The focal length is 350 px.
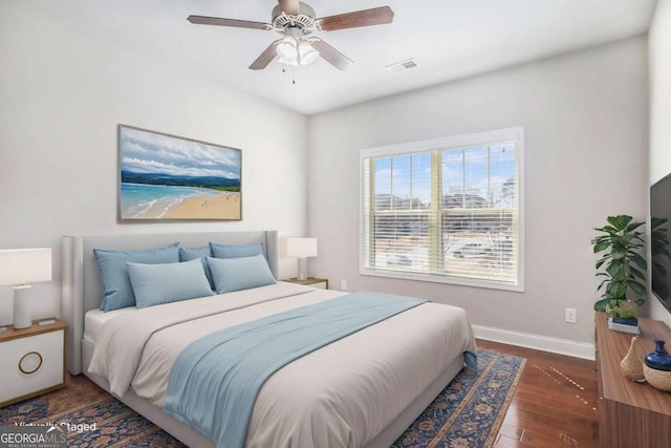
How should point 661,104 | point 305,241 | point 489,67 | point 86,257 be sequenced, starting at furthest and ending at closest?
point 305,241, point 489,67, point 86,257, point 661,104

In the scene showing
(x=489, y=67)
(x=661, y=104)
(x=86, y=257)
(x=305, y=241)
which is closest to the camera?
(x=661, y=104)

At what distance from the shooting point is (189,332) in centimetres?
212

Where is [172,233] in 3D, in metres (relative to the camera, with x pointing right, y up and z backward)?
(-1.64, -0.09, -3.51)

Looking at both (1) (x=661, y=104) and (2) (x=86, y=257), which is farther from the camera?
(2) (x=86, y=257)

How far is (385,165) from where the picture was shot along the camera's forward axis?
14.8 feet

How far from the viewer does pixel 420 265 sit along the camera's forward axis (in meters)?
4.23

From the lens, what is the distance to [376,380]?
1686 millimetres

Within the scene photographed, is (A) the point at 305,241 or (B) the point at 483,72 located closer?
(B) the point at 483,72

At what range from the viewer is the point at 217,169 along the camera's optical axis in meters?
3.99

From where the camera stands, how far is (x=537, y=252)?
3.45m

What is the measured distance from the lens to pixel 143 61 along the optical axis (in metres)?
3.32

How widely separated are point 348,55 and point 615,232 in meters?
2.75

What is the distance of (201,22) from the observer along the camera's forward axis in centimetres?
217

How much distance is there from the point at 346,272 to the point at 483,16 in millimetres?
3266

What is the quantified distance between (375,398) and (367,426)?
13 cm

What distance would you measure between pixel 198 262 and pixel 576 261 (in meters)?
3.50

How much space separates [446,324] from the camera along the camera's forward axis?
2492 mm

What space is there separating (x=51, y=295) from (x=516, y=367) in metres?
3.91

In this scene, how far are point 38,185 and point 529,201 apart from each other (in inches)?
170

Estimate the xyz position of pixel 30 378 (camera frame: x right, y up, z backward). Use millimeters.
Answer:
(-2110, -1068, -2424)

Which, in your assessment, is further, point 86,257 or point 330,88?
point 330,88

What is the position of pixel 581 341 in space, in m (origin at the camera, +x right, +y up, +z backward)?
(2.27, -1.08, -3.23)
